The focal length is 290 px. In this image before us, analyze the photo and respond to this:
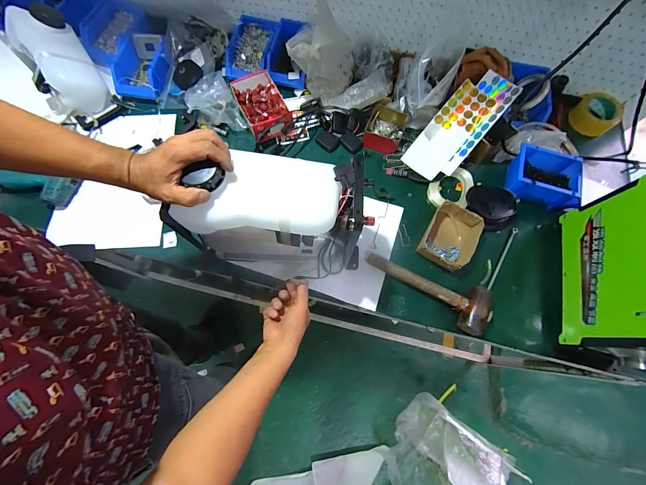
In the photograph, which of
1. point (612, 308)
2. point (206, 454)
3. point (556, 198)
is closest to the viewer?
point (206, 454)

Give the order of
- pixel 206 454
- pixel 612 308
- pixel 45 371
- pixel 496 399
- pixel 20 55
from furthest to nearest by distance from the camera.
pixel 496 399, pixel 20 55, pixel 612 308, pixel 206 454, pixel 45 371

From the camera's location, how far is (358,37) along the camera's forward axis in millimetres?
843

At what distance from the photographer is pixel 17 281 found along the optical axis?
24.1 cm

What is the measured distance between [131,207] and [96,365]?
107.8 cm

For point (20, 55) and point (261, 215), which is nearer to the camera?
point (261, 215)

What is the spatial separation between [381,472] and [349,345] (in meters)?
0.503

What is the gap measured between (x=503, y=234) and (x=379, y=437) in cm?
97.7

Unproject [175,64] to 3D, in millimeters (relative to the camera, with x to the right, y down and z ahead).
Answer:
(-427, -515, 828)

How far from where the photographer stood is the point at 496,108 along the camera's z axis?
710 mm

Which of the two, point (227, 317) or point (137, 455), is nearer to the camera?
point (137, 455)

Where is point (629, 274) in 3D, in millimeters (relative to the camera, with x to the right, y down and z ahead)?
(577, 61, 539)

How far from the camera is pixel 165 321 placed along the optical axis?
96.0cm

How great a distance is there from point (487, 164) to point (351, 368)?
3.235ft

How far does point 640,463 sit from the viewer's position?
1167 millimetres

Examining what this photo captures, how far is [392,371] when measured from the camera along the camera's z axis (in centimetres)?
129.0

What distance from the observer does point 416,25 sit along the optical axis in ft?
2.557

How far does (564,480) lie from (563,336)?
1.017 metres

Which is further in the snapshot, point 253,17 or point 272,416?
point 272,416

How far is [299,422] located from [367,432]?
286 mm

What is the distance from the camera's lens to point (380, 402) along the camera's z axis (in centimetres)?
125.5

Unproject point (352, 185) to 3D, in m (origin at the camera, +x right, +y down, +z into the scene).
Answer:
(0.047, -0.089, 0.451)

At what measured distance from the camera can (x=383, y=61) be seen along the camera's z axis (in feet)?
2.634
